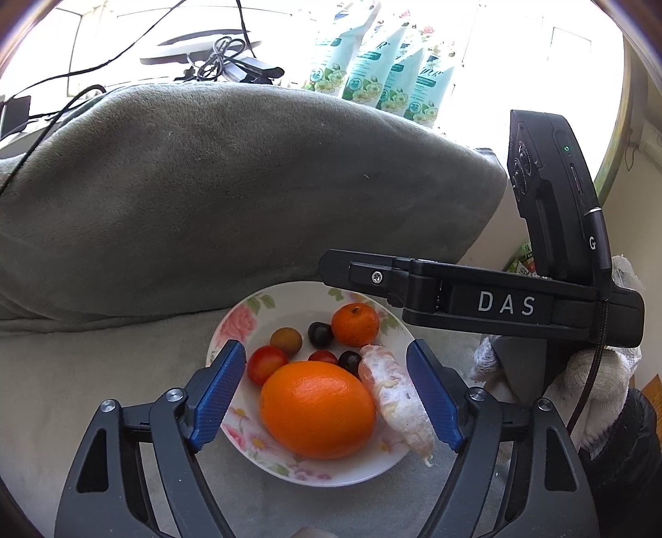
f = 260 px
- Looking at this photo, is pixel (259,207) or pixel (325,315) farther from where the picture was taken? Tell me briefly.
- Pixel (325,315) is the farther one.
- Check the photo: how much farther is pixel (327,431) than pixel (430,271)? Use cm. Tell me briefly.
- I'd say 4.6cm.
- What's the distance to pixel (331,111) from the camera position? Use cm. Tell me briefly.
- It's roughly 15.3cm from the lens.
